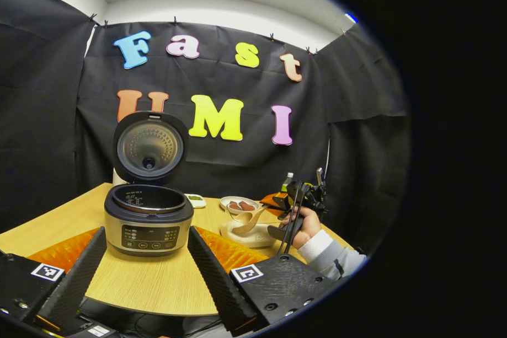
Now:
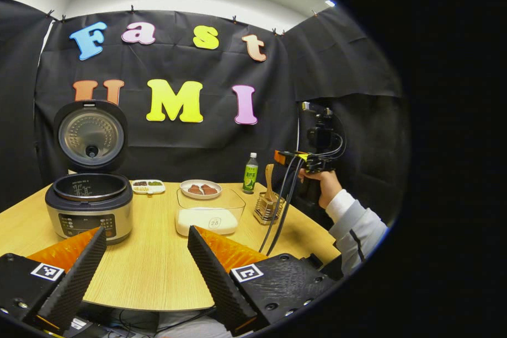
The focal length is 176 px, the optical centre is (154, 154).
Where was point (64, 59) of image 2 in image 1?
[108, 66]
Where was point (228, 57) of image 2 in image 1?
[267, 76]
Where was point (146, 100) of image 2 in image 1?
[189, 115]
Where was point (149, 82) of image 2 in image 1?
[193, 97]
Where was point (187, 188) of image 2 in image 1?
[226, 204]
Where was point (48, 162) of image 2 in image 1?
[85, 168]
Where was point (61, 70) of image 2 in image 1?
[105, 77]
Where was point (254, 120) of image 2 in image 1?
[289, 141]
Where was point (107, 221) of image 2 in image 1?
[172, 233]
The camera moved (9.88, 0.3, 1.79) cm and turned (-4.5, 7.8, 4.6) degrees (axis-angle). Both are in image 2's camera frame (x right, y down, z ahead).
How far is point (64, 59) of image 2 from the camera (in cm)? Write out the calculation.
Same point in image 1: (108, 66)
Lens distortion: too large to triangulate
Depth: about 86.6 cm
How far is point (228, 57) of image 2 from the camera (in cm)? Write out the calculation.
Same point in image 1: (267, 76)
Lens distortion: too large to triangulate
Depth: about 91.1 cm
